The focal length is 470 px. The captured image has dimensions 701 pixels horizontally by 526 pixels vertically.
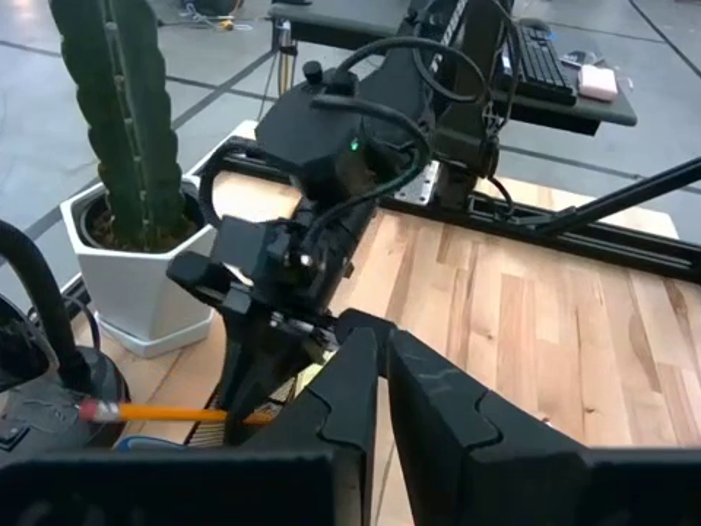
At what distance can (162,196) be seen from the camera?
0.40 meters

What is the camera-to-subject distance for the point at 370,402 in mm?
70

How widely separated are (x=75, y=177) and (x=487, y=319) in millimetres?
2091

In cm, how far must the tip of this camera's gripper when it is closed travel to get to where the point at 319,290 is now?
21.5

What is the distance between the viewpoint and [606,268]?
66.3cm

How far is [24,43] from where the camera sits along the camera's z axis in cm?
313.4

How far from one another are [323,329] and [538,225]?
0.47m

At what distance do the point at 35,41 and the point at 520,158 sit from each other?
3281 millimetres

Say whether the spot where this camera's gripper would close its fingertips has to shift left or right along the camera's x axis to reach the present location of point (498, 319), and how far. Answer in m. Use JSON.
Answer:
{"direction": "right", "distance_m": 0.168}

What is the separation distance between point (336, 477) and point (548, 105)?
1076mm

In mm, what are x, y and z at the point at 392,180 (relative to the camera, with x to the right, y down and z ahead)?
(29, -58, 334)

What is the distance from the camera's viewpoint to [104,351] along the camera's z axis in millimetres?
467

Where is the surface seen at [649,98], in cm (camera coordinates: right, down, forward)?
(213.4, -117.5, 341.2)

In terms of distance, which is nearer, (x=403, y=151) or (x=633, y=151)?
(x=403, y=151)

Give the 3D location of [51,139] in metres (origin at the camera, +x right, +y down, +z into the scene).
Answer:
(-1.462, -0.604, 2.267)

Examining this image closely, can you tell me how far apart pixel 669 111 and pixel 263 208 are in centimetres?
358.7

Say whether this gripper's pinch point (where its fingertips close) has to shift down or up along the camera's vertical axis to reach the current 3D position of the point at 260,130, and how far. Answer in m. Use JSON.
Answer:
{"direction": "up", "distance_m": 0.101}

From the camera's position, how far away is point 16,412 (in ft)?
1.24

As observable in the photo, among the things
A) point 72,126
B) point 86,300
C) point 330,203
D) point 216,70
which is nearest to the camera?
point 330,203

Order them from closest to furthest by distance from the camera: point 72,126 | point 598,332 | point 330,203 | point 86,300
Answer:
point 330,203, point 86,300, point 598,332, point 72,126

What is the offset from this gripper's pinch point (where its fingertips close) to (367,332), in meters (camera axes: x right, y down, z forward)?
(-0.004, -0.005, -0.003)

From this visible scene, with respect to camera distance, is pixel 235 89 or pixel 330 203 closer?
pixel 330 203

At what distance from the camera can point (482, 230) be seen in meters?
0.69

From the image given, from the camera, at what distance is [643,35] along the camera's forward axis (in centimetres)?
458.4

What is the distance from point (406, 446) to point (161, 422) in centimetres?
39.2

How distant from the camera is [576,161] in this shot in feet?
8.47
